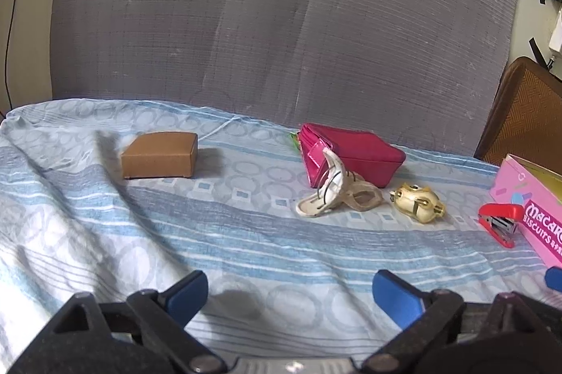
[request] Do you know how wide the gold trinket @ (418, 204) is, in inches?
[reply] Around 1.4in
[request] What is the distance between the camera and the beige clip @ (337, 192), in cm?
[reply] Around 25.0cm
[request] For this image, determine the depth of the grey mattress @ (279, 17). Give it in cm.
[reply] Around 35.4cm
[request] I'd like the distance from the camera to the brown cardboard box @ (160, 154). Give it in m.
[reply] Around 0.236m
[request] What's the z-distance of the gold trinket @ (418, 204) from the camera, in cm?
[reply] Around 27.0cm
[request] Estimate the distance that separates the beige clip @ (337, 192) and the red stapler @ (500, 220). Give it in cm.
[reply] Around 20.4cm
